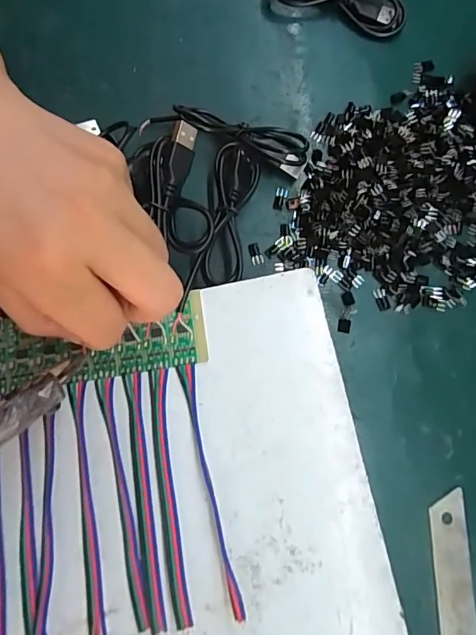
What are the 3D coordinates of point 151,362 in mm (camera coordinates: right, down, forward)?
(-39, 17, 220)

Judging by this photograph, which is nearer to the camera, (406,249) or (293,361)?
(293,361)

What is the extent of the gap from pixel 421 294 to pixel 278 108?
0.440 ft

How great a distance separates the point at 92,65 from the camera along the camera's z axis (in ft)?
0.829

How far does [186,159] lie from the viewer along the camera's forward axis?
0.222m

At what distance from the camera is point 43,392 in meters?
0.188

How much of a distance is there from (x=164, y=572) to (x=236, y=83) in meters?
0.243

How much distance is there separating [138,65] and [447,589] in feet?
1.047

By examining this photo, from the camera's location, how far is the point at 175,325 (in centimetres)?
21.9

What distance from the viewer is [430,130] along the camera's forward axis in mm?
255

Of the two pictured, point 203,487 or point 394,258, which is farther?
point 394,258

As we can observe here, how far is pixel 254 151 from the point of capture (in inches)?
9.76

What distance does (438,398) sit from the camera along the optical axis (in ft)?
0.862

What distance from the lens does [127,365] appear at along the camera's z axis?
219mm

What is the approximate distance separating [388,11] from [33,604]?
0.351 meters

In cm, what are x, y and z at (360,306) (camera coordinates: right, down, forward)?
(6.7, -1.0, 25.9)

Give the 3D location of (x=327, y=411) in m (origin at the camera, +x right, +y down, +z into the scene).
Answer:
(0.040, 0.038, 0.223)

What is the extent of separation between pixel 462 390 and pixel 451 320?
0.037 metres

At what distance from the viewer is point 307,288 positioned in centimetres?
22.5

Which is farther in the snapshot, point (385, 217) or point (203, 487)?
point (385, 217)

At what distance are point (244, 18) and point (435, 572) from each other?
12.48 inches
